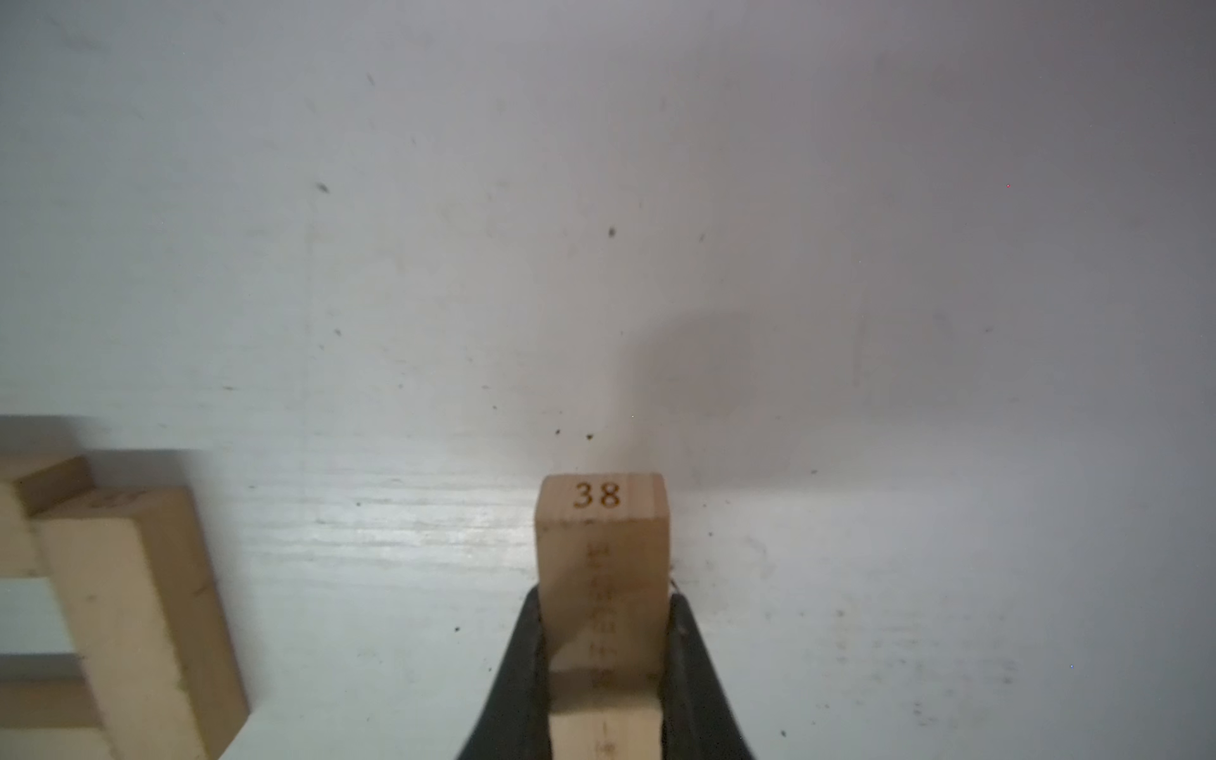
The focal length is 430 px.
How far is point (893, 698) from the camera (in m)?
0.141
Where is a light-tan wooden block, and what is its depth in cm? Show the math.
Pixel: (601, 515)
Edges: (542, 618), (667, 616)
Size in the image = sqrt((667 - 542)^2 + (618 - 616)^2) = 125 px
Real size: about 2.3 cm
Depth = focal length * real size / size in the image = 430 * 2.3 / 125 = 7.9 cm
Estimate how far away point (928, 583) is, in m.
0.130
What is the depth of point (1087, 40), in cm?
9.5
